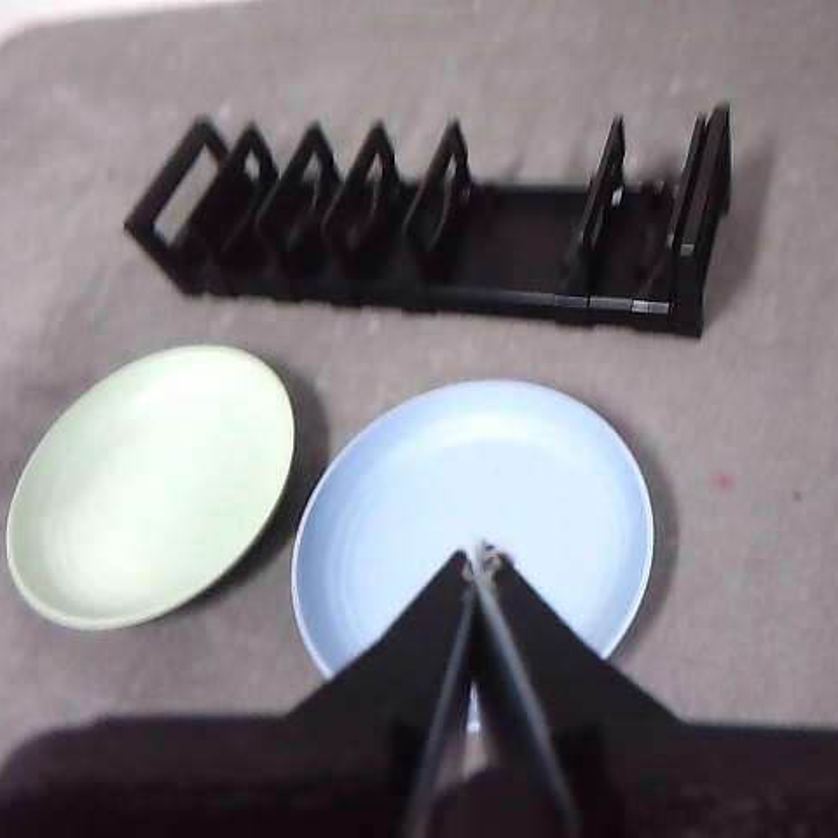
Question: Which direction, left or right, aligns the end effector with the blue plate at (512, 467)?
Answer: Right.

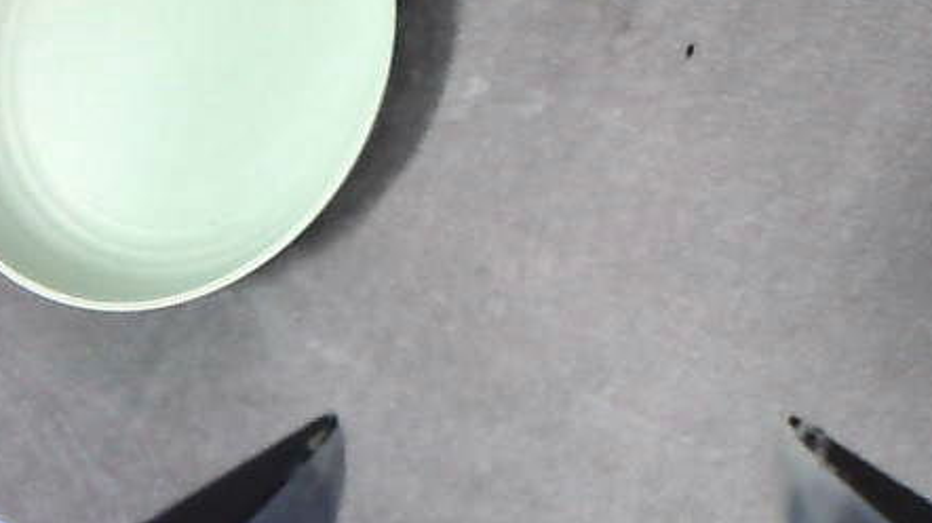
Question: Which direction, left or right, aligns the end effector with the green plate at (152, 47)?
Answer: Left.

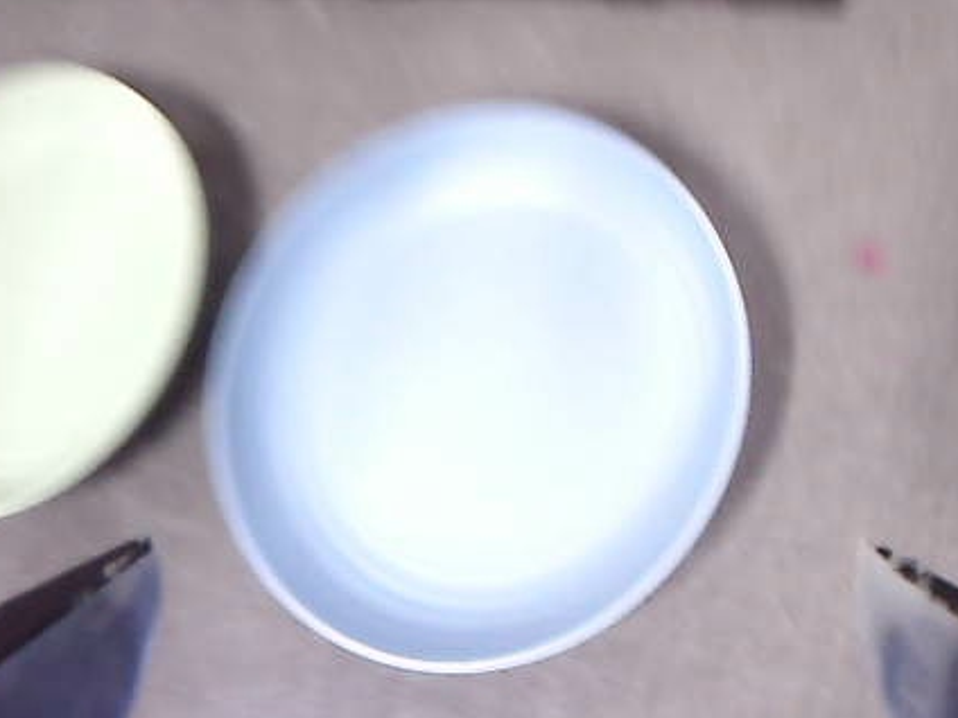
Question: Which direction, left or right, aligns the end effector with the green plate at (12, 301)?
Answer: Left.

